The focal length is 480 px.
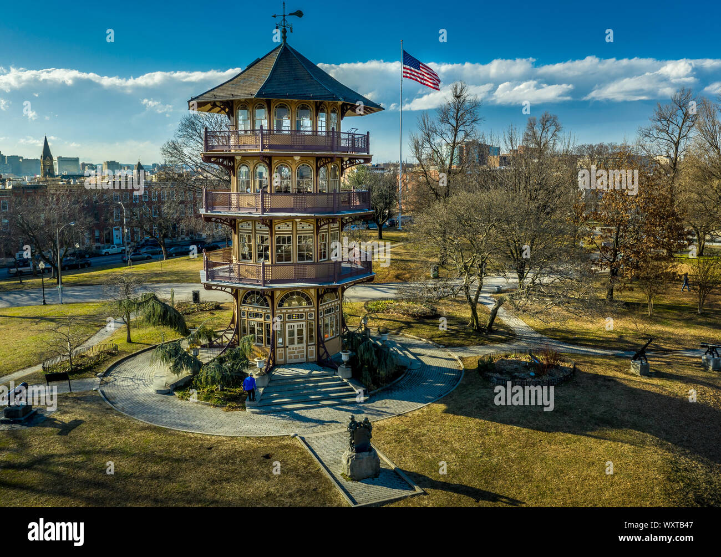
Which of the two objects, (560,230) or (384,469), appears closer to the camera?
(384,469)

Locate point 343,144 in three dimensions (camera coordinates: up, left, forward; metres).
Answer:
(6.49, 0.82, 23.11)

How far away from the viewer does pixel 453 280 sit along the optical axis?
44500mm

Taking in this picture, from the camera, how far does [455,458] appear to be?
1647 cm

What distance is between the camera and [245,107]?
22.8 metres

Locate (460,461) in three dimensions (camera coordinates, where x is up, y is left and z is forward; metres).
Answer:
(-6.24, -3.41, 16.25)

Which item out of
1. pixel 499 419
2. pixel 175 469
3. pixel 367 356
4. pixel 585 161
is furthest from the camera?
pixel 585 161

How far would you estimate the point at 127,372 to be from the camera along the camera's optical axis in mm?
24469

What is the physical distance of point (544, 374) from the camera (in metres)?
23.4

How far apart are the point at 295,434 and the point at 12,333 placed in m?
23.8

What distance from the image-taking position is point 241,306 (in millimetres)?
24531

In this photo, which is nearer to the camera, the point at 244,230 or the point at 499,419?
the point at 499,419

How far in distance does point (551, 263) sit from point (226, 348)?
64.3 ft

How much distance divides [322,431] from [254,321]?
25.9 feet

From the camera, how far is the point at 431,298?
30.5 meters

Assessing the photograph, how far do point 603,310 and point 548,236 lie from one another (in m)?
5.57

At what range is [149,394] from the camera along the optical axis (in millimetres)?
21781

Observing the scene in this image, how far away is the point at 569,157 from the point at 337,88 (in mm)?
47752

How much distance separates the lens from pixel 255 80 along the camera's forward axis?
22562 mm

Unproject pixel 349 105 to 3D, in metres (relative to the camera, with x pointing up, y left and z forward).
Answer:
(8.66, 0.57, 23.84)

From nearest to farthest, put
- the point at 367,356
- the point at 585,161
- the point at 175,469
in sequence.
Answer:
the point at 175,469 → the point at 367,356 → the point at 585,161

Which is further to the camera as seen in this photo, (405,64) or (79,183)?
(79,183)

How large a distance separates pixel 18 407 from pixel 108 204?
66238mm
